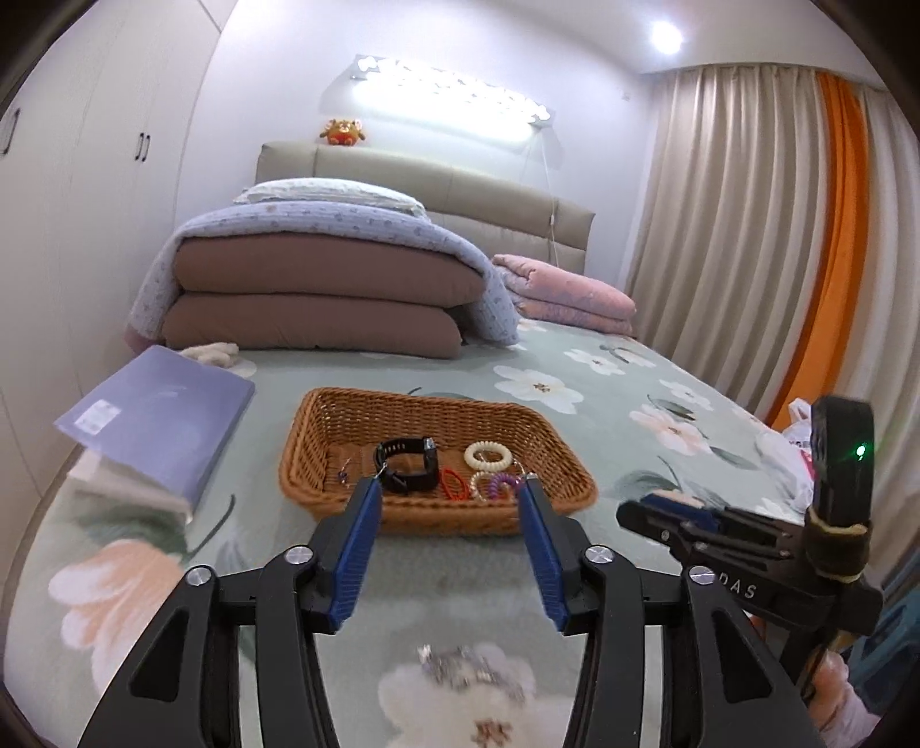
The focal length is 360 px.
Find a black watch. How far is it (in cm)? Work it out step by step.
Pixel: (397, 481)
Opposite edges: (377, 468), (437, 461)
Size in the image = √((437 − 377)² + (468 − 461)²) = 60 px
True size ≈ 5.6 cm
Depth = focal length × true size / size in the image = 360 × 5.6 / 60 = 33.6 cm
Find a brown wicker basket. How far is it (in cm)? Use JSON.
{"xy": [340, 424], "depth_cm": 39.2}
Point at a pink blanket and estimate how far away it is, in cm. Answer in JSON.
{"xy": [532, 279], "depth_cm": 130.3}
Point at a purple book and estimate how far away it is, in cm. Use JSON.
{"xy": [164, 416], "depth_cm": 29.6}
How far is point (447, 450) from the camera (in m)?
0.422
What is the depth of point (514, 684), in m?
0.186
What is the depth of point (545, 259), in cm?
184.4
